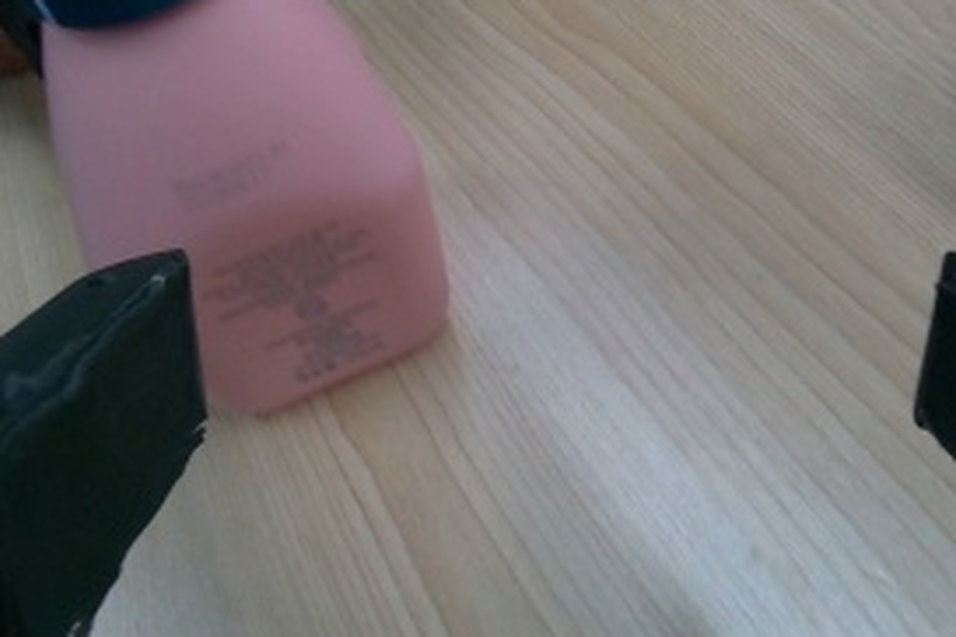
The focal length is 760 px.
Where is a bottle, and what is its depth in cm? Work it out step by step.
Position in the image: (236, 145)
Edge pixels: (54, 137), (354, 40)
Size in pixels = √((354 - 54)² + (137 - 40)²) = 315 px
Actual size ≈ 5.6 cm
Depth = focal length · actual size / size in pixels = 760 · 5.6 / 315 = 13.5 cm
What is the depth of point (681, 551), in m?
0.17
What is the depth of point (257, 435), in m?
0.20
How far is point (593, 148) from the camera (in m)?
0.24
